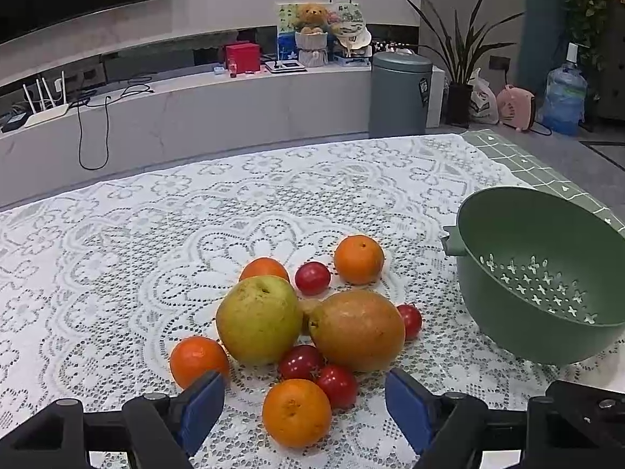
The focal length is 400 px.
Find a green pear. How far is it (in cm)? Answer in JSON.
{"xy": [258, 320], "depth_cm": 27.2}
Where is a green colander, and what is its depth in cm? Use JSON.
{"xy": [555, 285], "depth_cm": 37.4}
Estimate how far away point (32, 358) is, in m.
0.31
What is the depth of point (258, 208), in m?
0.49
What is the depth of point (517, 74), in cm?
202.5
